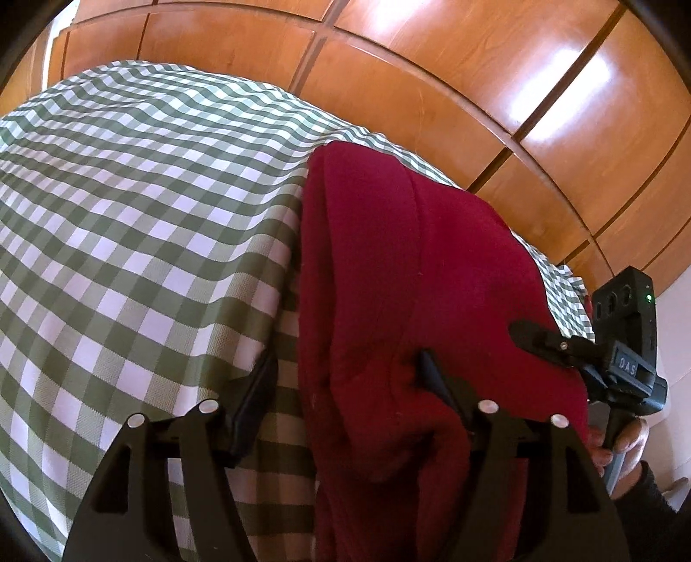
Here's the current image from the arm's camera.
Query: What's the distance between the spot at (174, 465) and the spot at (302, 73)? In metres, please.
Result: About 0.501 m.
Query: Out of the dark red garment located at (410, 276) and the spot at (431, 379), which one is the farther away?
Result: The dark red garment located at (410, 276).
